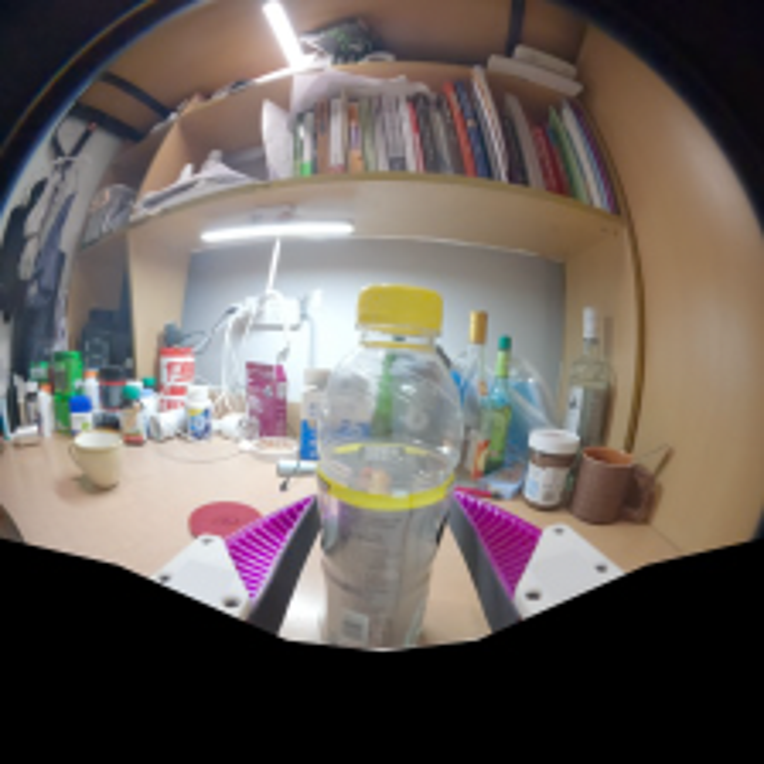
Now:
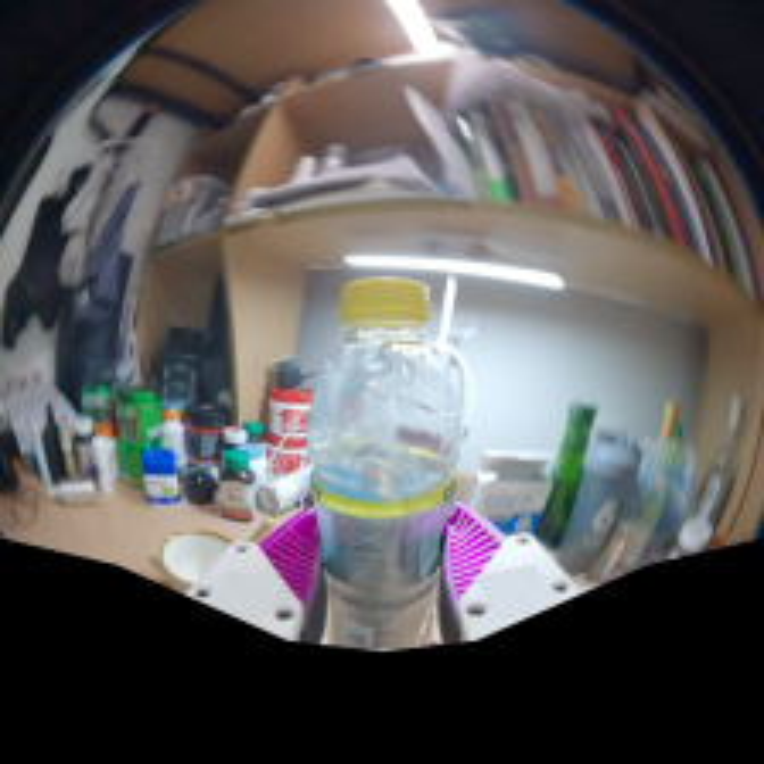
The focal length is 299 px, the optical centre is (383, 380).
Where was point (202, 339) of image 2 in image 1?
[113, 317]
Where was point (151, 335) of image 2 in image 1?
[77, 318]
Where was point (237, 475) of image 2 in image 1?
[132, 406]
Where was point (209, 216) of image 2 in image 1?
[121, 216]
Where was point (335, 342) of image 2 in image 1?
[211, 310]
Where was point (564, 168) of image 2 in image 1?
[362, 142]
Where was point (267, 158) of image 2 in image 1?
[163, 167]
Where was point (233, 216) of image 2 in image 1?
[133, 215]
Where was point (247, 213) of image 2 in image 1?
[141, 211]
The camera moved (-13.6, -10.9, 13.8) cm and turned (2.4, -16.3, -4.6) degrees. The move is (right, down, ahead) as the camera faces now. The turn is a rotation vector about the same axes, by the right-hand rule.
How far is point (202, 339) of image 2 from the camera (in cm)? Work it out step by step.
In image 1: (113, 317)
Lens distortion: too large to triangulate
Depth by eye ~ 62.7 cm
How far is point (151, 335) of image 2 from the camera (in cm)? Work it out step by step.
In image 1: (77, 318)
Lens distortion: too large to triangulate
Depth by eye ~ 60.7 cm
